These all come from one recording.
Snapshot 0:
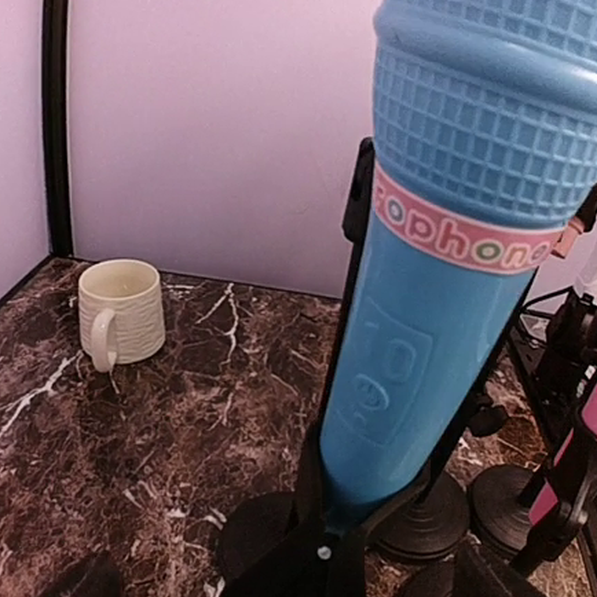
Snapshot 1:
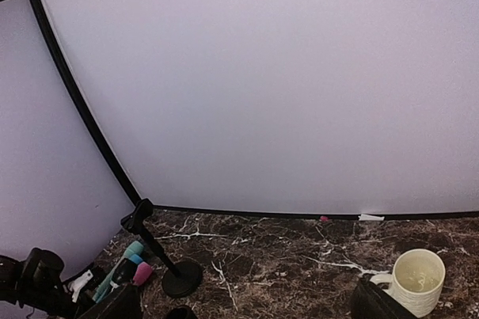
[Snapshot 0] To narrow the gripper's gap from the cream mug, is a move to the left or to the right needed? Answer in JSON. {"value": "left"}
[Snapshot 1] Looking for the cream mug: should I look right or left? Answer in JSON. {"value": "right"}
